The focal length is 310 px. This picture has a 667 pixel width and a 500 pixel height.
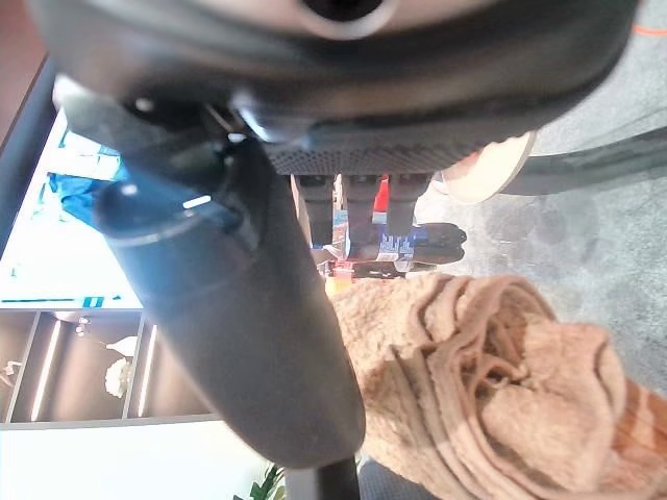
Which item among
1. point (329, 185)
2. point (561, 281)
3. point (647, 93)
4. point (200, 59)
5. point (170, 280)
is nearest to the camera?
point (200, 59)

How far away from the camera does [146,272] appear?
0.200 feet

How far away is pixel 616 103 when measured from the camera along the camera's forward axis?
564mm

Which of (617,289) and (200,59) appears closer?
(200,59)

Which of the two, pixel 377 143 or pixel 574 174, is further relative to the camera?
pixel 574 174

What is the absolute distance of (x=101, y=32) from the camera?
0.129 feet

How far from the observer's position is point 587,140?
0.616 metres

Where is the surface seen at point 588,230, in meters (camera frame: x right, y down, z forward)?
(0.519, -0.066, 0.631)

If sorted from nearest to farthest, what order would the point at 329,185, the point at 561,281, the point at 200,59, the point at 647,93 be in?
the point at 200,59, the point at 329,185, the point at 647,93, the point at 561,281

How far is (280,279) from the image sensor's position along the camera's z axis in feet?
0.233

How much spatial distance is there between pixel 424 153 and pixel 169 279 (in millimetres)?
59

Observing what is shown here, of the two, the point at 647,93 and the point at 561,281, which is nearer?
the point at 647,93

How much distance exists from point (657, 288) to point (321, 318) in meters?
0.694

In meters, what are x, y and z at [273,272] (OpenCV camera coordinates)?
(-0.013, 0.002, 0.069)

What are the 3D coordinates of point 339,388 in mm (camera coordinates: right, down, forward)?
(2, 38, 96)

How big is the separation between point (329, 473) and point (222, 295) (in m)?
0.114

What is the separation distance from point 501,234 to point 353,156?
2.996 ft

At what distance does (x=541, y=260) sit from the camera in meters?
0.734

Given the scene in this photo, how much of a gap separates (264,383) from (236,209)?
46 mm

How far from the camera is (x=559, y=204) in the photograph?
69.6 centimetres

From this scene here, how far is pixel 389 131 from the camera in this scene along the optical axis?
0.182 ft

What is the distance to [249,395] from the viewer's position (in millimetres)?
81

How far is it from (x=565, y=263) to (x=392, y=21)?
808 mm
